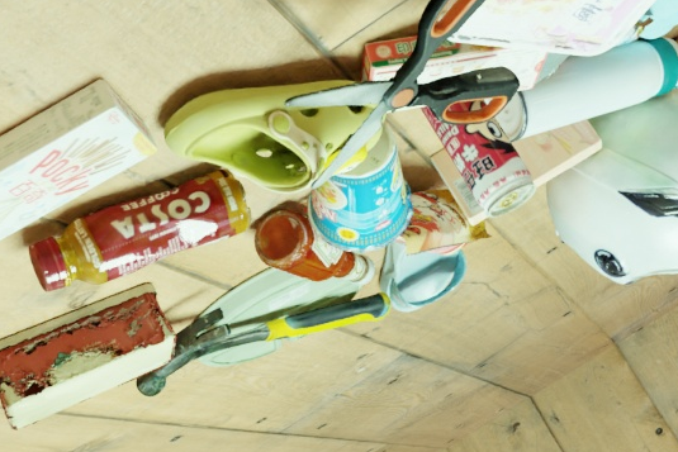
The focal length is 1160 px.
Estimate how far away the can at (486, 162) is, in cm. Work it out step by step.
Edges: (432, 109), (486, 217)
Physical size ≈ 10.8 cm
Size in the image = √((486 - 432)² + (217 - 109)²) = 121 px
Distance = focal length · physical size / size in the image = 1160 · 10.8 / 121 = 103.5 cm
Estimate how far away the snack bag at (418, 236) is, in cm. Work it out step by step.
Edges: (314, 230), (486, 223)
Physical size ≈ 17.6 cm
Size in the image = √((486 - 314)² + (230 - 223)²) = 172 px
Distance = focal length · physical size / size in the image = 1160 · 17.6 / 172 = 118.7 cm
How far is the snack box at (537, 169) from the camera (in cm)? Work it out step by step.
Edges: (435, 134), (601, 141)
Physical size ≈ 17.0 cm
Size in the image = √((601 - 435)² + (141 - 134)²) = 166 px
Distance = focal length · physical size / size in the image = 1160 · 17.0 / 166 = 118.8 cm
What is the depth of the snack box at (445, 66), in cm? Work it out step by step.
Edges: (361, 55), (553, 67)
Physical size ≈ 16.0 cm
Size in the image = √((553 - 361)² + (67 - 55)²) = 192 px
Distance = focal length · physical size / size in the image = 1160 · 16.0 / 192 = 96.7 cm
